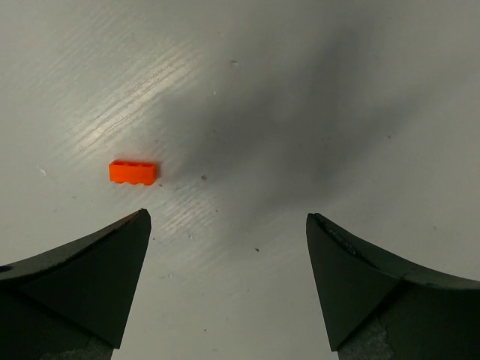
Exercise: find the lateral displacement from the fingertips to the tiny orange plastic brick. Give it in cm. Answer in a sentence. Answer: I'd say 5.2 cm left.
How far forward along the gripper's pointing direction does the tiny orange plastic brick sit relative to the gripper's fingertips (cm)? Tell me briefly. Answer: Approx. 2.5 cm.
